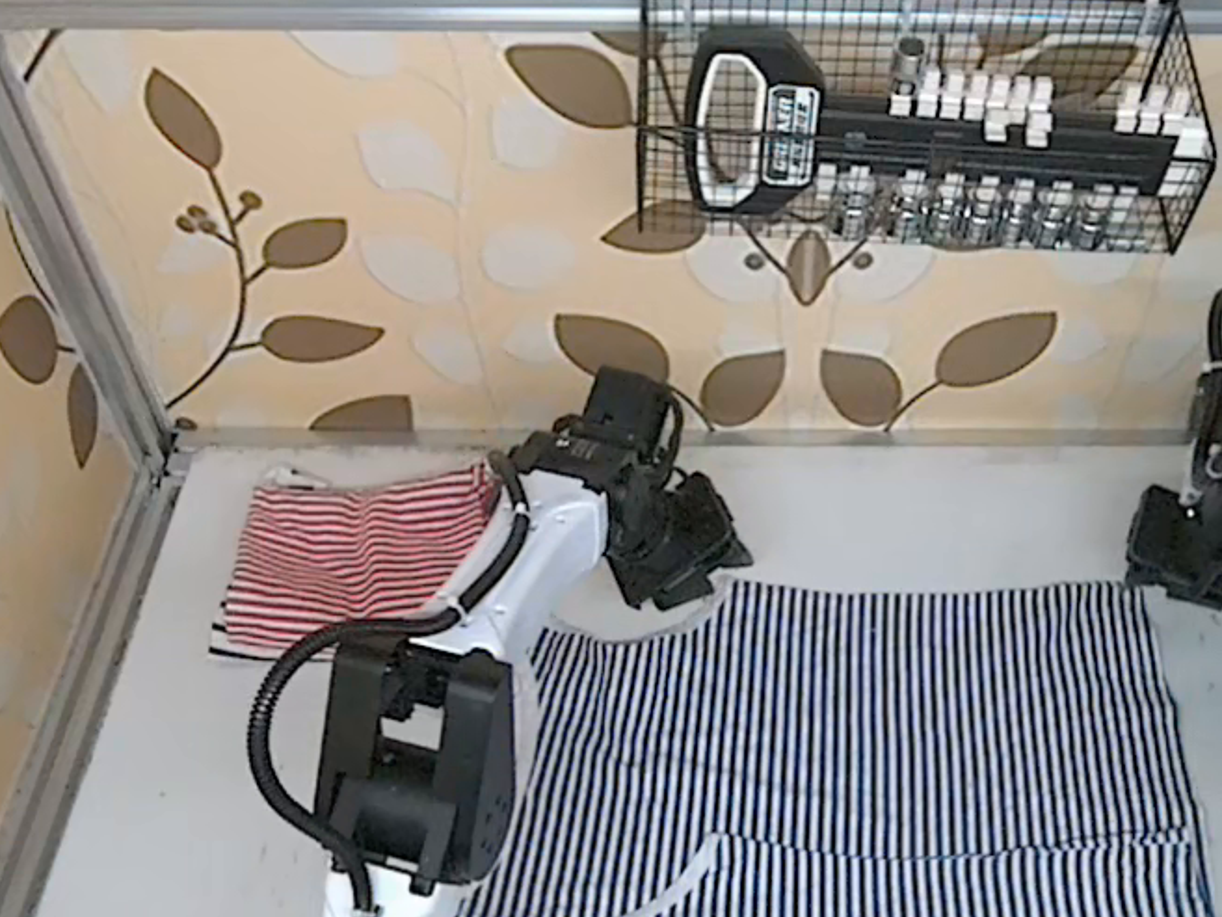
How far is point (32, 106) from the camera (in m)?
1.01
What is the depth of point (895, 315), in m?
1.16
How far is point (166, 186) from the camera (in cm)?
106.9
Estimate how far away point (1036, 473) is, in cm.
119.0
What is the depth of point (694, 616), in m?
1.10
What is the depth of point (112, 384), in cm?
119.8
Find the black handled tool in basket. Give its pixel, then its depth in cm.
(765, 134), 85.7 cm
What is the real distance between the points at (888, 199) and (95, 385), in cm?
72.4
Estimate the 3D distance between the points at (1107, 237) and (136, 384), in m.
0.83
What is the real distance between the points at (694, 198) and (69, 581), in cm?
66.5
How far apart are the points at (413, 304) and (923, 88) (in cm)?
50.0
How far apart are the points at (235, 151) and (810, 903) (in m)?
0.71
